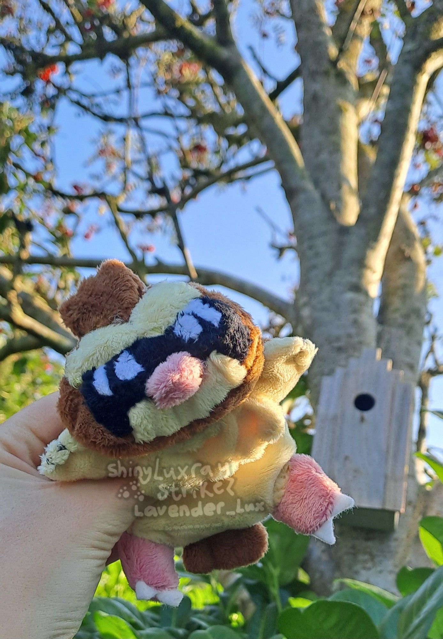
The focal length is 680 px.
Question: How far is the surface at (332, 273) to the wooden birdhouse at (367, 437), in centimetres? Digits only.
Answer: 33.8

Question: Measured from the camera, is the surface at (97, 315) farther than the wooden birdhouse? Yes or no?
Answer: no

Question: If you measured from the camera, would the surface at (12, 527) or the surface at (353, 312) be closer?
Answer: surface at (12, 527)

